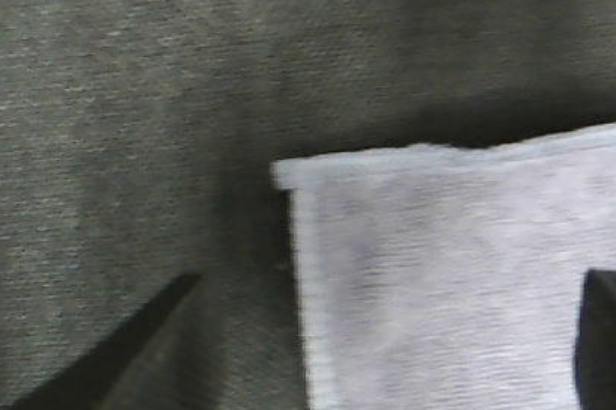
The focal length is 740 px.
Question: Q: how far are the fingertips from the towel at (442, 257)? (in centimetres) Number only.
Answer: 5.8

